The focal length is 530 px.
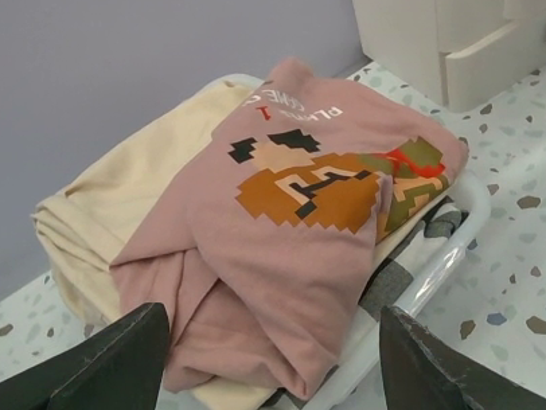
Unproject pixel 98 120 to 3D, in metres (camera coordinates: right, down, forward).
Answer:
(-0.196, -0.095, 0.605)

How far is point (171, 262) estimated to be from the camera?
0.385 metres

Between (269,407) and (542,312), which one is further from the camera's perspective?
(542,312)

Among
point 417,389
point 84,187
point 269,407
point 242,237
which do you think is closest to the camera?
point 417,389

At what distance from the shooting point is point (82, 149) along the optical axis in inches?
24.25

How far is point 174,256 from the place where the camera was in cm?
38.7

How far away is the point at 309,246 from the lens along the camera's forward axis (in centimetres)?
32.2

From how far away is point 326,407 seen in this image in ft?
1.073

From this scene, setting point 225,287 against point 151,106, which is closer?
point 225,287

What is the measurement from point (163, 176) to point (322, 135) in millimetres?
165

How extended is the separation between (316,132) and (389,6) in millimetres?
253

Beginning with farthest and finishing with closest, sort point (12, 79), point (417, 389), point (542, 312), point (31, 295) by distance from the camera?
point (31, 295) > point (12, 79) > point (542, 312) > point (417, 389)

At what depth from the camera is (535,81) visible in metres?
0.587

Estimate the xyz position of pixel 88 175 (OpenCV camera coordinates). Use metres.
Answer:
(-0.170, -0.027, 0.493)

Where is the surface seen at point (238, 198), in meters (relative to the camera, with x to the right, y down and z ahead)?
(-0.022, -0.004, 0.338)

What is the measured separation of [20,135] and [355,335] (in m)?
0.426

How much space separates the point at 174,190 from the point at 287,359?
0.168 meters

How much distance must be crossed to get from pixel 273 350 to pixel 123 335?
22.5 centimetres

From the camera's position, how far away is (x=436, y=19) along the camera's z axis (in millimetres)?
521

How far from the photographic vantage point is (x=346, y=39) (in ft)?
2.300

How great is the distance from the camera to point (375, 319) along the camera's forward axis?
0.353 meters

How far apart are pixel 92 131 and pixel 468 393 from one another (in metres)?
0.588

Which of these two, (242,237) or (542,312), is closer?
(242,237)
